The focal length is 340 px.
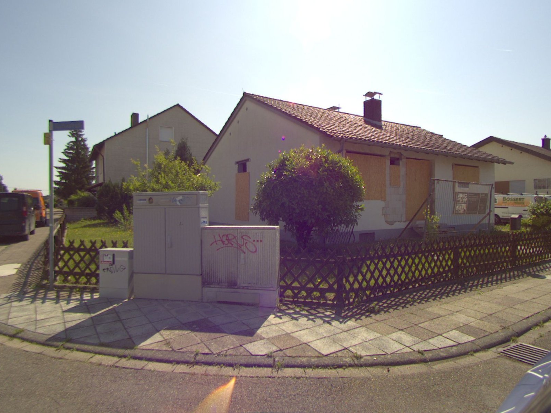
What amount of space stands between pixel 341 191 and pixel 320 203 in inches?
21.0

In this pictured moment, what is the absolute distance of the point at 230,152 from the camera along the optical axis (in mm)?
16297

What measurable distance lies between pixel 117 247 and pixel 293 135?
26.4 feet

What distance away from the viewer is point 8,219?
12981 mm

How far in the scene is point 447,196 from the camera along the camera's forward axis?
15095 mm

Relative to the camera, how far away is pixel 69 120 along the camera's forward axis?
5.66 meters

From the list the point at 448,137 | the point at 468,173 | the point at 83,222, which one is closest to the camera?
the point at 468,173

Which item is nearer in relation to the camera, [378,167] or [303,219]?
[303,219]

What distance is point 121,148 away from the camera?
2839 centimetres

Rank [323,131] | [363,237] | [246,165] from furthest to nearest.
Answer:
[246,165]
[363,237]
[323,131]

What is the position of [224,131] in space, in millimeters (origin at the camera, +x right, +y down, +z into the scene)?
(-2526, -3533, 16725)

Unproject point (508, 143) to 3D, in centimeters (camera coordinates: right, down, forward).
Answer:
(1806, -471, 2708)

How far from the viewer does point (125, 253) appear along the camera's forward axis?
5.23 meters

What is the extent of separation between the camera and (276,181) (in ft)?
26.4

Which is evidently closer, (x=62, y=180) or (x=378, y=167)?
(x=378, y=167)

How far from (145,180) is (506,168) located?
91.8ft

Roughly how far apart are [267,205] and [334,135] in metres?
3.82

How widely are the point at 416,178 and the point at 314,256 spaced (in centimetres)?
833

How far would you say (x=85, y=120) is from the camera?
562 cm

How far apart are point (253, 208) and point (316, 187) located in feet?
6.06

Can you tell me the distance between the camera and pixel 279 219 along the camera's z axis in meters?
9.27

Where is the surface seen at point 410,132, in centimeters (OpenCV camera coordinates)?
(657, -346, 1687)

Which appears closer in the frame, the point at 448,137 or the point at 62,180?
the point at 448,137
